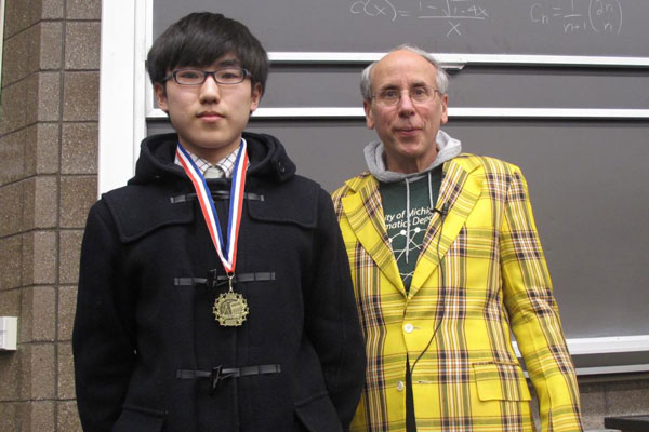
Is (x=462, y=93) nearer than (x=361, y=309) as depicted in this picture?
No

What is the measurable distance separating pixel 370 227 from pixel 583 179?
1858mm

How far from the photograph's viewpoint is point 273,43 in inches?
155

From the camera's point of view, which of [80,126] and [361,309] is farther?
[80,126]

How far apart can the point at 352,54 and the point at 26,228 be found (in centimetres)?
176

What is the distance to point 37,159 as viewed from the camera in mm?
3725

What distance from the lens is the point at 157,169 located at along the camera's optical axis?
2107 millimetres

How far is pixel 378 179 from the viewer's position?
2.71m

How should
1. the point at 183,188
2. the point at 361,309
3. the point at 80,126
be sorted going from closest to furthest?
1. the point at 183,188
2. the point at 361,309
3. the point at 80,126

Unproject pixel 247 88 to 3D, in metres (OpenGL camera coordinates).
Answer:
(-0.21, 0.35, -2.18)

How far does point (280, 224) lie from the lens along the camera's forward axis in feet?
6.98

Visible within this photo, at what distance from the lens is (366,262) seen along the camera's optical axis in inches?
101

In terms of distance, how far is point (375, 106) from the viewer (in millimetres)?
2693

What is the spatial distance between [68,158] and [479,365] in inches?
88.5

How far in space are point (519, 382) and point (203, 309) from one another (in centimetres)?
99

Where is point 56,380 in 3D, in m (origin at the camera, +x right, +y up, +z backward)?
(-1.19, -0.73, -3.56)

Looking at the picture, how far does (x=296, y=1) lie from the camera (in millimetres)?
3967

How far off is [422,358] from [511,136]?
6.39ft

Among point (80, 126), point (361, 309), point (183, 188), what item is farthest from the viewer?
point (80, 126)

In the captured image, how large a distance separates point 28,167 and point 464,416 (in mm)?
2445

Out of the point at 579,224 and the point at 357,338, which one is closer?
the point at 357,338

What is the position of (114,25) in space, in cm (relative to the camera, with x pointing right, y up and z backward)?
(-99, 90, -377)

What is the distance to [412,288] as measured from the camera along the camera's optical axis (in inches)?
95.3
